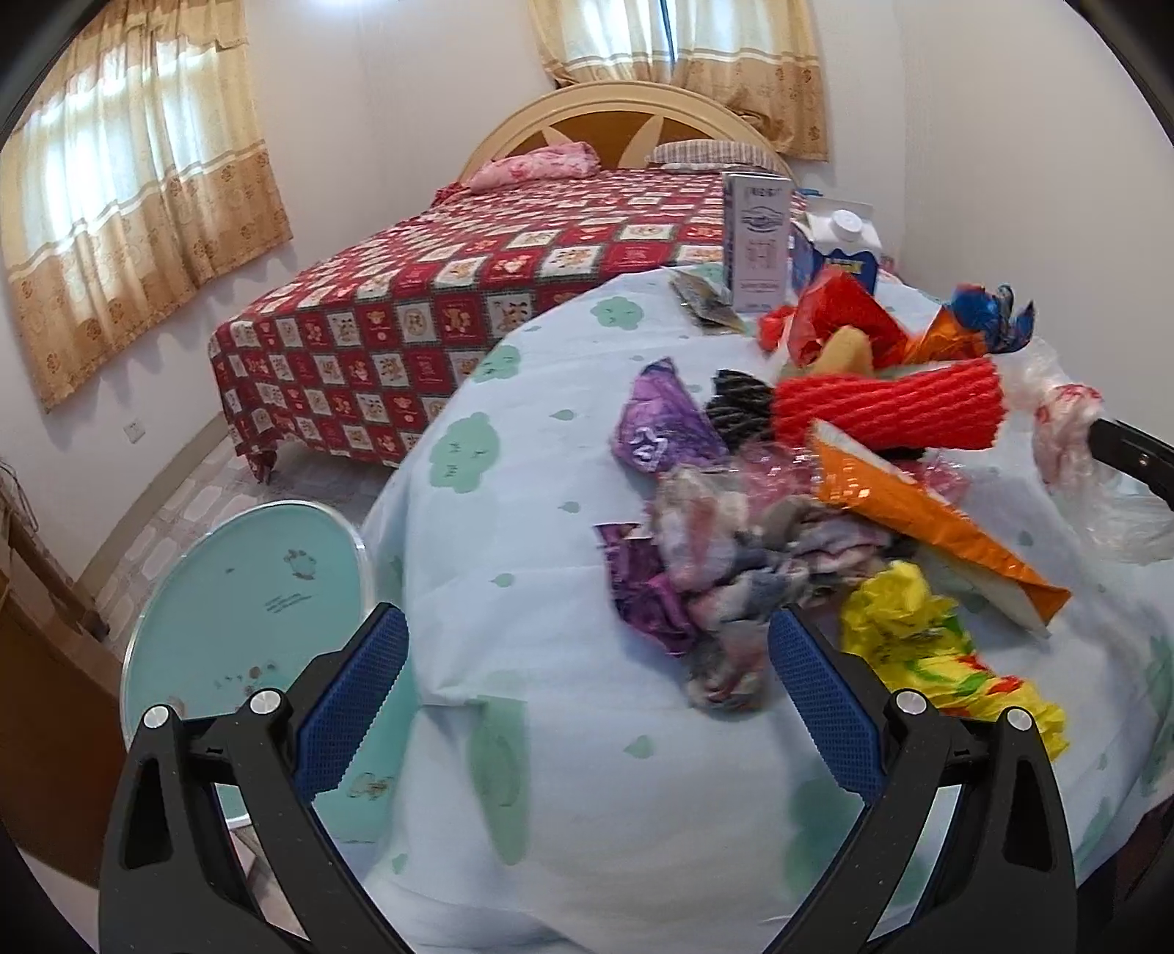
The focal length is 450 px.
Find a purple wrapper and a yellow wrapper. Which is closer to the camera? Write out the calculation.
Purple wrapper: pixel (662, 432), depth ≈ 20.2 cm
Yellow wrapper: pixel (907, 630), depth ≈ 11.1 cm
Comparison: 11.1 < 20.2
Closer to the camera: yellow wrapper
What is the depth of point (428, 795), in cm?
15.0
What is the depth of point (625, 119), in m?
1.856
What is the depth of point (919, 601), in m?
0.101
